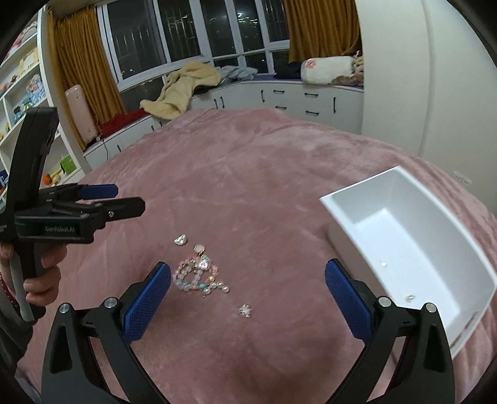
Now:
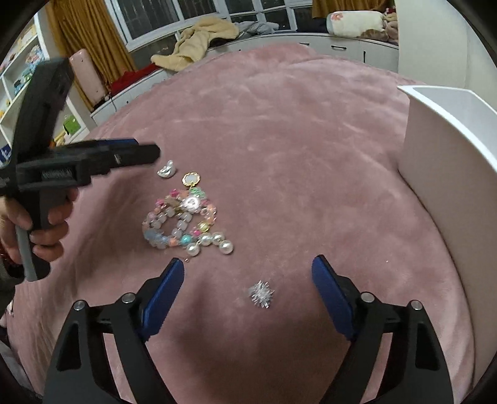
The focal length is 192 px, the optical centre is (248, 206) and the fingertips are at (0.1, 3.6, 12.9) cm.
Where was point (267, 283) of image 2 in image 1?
[248, 305]
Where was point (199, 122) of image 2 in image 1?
[197, 203]
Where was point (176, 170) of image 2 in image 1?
[187, 240]
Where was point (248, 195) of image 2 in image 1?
[234, 260]
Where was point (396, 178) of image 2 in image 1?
[324, 244]
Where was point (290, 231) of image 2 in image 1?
[257, 279]
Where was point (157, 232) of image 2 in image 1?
[183, 281]
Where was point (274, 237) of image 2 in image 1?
[249, 283]
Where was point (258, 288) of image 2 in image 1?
[244, 308]
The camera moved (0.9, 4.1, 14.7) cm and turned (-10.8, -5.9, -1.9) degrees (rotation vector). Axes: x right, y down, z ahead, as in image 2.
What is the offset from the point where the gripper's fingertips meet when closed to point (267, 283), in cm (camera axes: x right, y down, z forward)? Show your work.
Same point in image 1: (248, 305)
Lens distortion: too large to triangulate
Estimated depth ≈ 13.1 cm
Right of the camera ≈ 1.4 cm
Down from the camera ≈ 5.6 cm
Offset = (right, down, depth) − fingertips = (1.4, 5.6, 13.1) − (0.1, 3.6, 12.9) = (1.3, 2.0, 0.2) cm
Between the fingers? no
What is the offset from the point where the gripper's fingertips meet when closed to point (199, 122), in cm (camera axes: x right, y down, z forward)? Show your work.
Same point in image 1: (197, 203)
Lens distortion: too large to triangulate
Estimated depth ≈ 27.4 cm
Right of the camera ≈ -7.6 cm
Down from the camera ≈ -13.2 cm
Offset = (right, down, depth) − fingertips = (-7.6, -13.2, 27.4) − (0.1, 3.6, 12.9) = (-7.7, -16.8, 14.5) cm
Between the fingers? no
